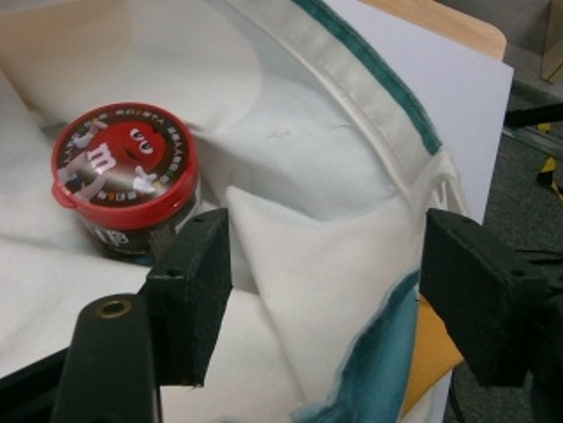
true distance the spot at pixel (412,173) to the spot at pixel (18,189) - 21.6 cm.
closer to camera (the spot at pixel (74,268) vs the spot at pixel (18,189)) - The spot at pixel (74,268).
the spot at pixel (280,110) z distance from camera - 22.5 cm.
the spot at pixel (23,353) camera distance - 17.3 cm.
